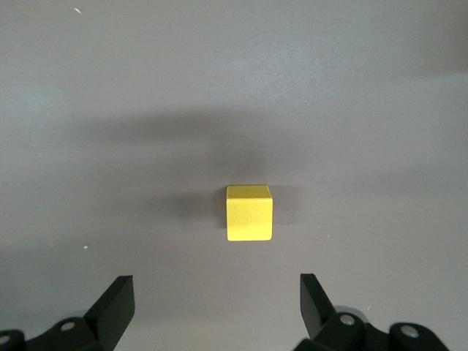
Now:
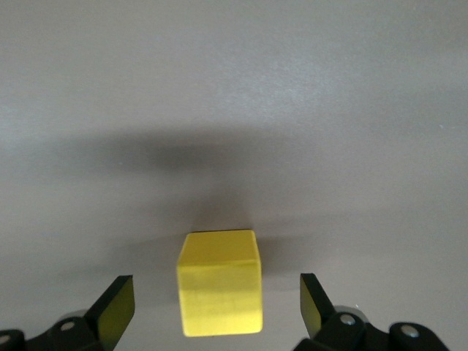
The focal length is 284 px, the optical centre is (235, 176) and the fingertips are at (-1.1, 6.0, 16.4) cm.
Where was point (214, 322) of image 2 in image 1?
[245, 233]
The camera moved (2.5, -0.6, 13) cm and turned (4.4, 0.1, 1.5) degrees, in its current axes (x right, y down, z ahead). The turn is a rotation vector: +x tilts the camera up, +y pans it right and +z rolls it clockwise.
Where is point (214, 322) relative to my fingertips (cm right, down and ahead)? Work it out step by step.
In image 1: (245, 233)
Lens distortion: small
Without the rotation = (245, 233) rotated by (-4.4, -0.1, -1.5) degrees = (246, 256)
Disparity in y = 256 − 322 = -66 px
Pixels from centre = 256 − 176 = 80 px
Depth = (focal length × move down − pixels from centre × move ahead) ÷ disparity = (284 × (-0.6) − 80 × 13) ÷ (-66) = (-170.4 − 1040) ÷ (-66) = -1210.4 ÷ (-66) = 18.3 cm
Right of the camera = (x − centre x) × depth ÷ focal length = (214 − 235) × 18.3 ÷ 284 = -1.4 cm
Down from the camera = (y − centre y) × depth ÷ focal length = (322 − 176) × 18.3 ÷ 284 = 9.4 cm
From the fingertips = (right, down, depth) − fingertips = (-1.4, 9.4, 18.3) − (-1.1, 6.0, 16.4) = (-0.3, 3.4, 1.9) cm
Between the fingers? no
